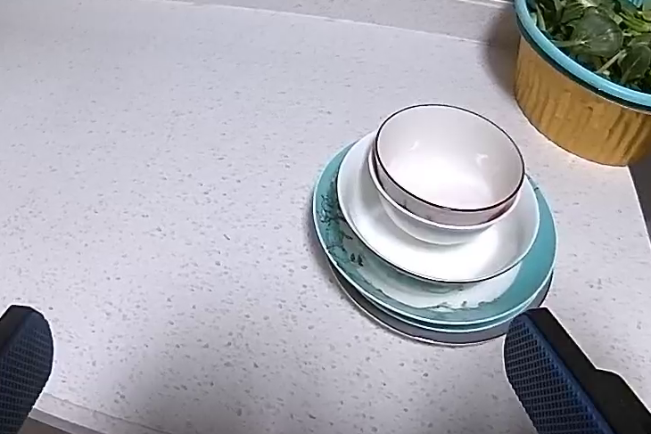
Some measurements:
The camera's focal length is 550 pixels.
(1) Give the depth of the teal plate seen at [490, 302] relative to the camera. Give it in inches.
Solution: 16.0 inches
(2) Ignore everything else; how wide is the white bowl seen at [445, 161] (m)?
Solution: 0.119 metres
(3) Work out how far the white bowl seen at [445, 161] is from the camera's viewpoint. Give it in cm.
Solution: 42.6 centimetres
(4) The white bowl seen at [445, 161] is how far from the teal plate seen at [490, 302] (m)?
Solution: 0.119 metres
